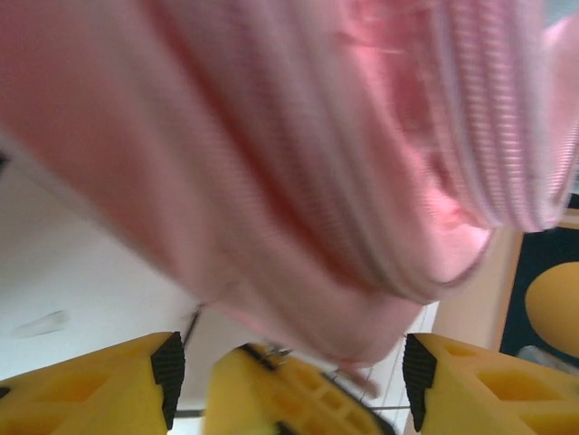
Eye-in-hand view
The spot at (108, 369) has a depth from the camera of 7.1 centimeters.
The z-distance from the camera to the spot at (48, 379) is 6.7 centimeters.
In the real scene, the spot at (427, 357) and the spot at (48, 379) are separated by 7.8 centimeters, point to point.
